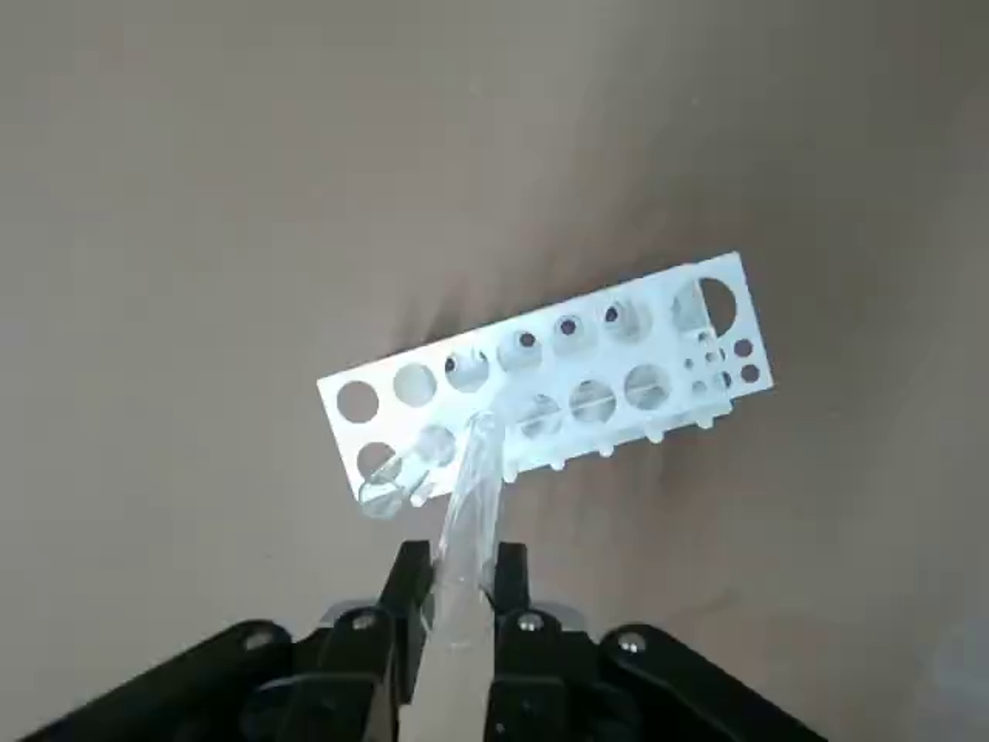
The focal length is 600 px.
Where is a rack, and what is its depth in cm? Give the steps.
Location: (540, 387)
Endpoints: (339, 451), (757, 328)
Apparent size = √((757 − 339)² + (451 − 328)²) = 436 px
Actual size ≈ 22.1 cm
Depth = focal length × actual size / apparent size = 600 × 22.1 / 436 = 30.4 cm
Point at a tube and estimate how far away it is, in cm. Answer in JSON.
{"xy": [469, 518], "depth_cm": 16.0}
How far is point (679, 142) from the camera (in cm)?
37.2
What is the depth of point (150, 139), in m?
0.40
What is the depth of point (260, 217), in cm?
40.1
